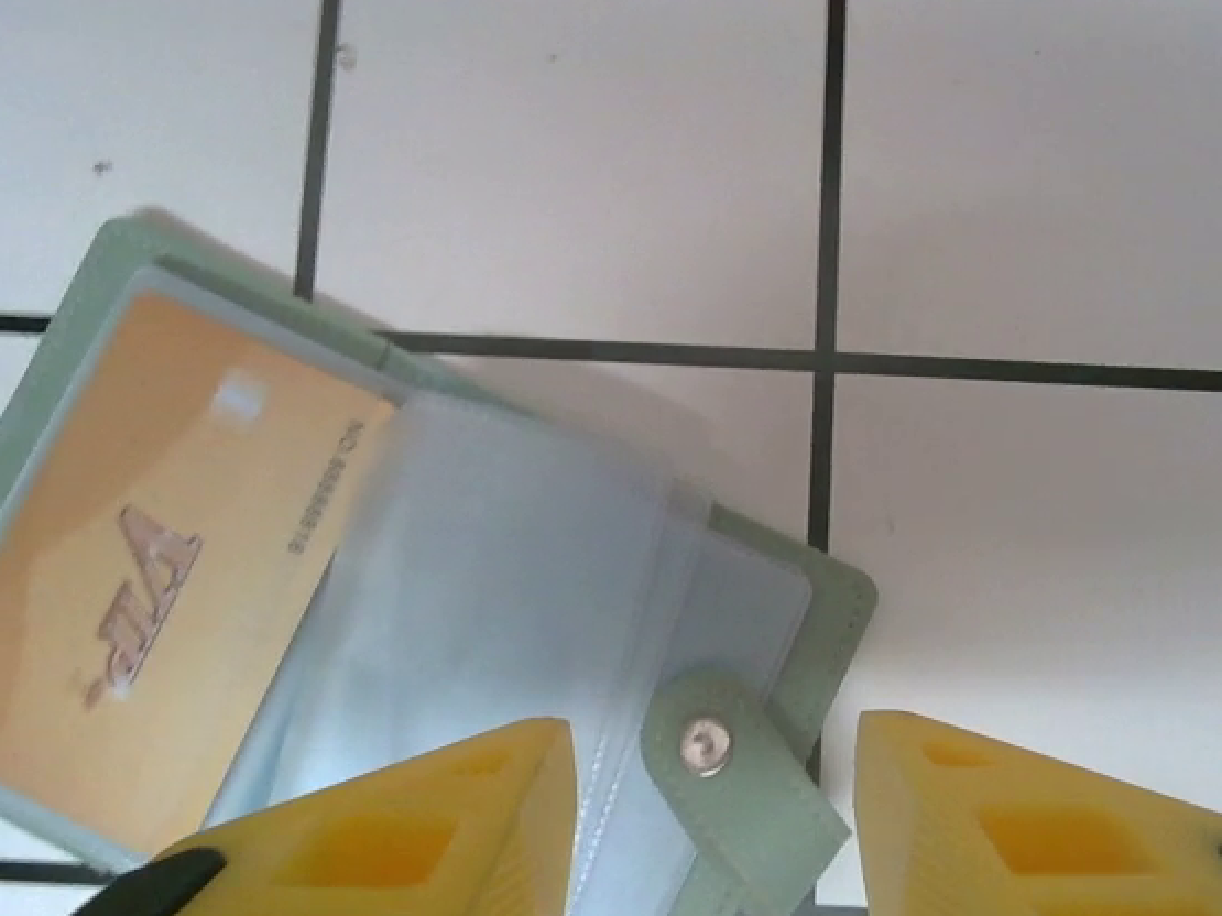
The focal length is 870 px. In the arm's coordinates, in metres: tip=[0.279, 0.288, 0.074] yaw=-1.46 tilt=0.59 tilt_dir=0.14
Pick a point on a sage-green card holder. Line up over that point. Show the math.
Sage-green card holder: at (765, 831)
Spot straight below the gripper: (720, 681)
Gap right in the picture ≈ 0.007 m
Gap up in the picture ≈ -0.026 m
Picture right, in the arm's axes = (cos(yaw), sin(yaw)) = (cos(-1.46), sin(-1.46)) = (0.111, -0.994)
Picture up, in the arm's axes = (-sin(yaw), cos(yaw)) = (0.994, 0.111)
Move = gap right × picture right + gap up × picture up = 0.007 × (0.111, -0.994) + (-0.026) × (0.994, 0.111) = (-0.025, -0.010) m
Goal = tip + move = (0.279, 0.288) + (-0.025, -0.010) = (0.254, 0.278) m
Distance to move = √((-0.025)² + (-0.010)²) = 0.027 m
Lined up already (within 0.02 m)? 0.027 ≥ 0.02, so no
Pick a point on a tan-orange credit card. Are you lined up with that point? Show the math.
Tan-orange credit card: at (161, 555)
Spot straight below the gripper: (720, 681)
Gap right in the picture ≈ -0.103 m
Gap up in the picture ≈ 0.023 m
Picture right, in the arm's axes = (cos(yaw), sin(yaw)) = (cos(-1.46), sin(-1.46)) = (0.111, -0.994)
Picture up, in the arm's axes = (-sin(yaw), cos(yaw)) = (0.994, 0.111)
Move = gap right × picture right + gap up × picture up = -0.103 × (0.111, -0.994) + 0.023 × (0.994, 0.111) = (0.011, 0.105) m
Goal = tip + move = (0.279, 0.288) + (0.011, 0.105) = (0.290, 0.393) m
Distance to move = √(0.011² + 0.105²) = 0.106 m
Lined up (within 0.02 m)? 0.106 ≥ 0.02, so no
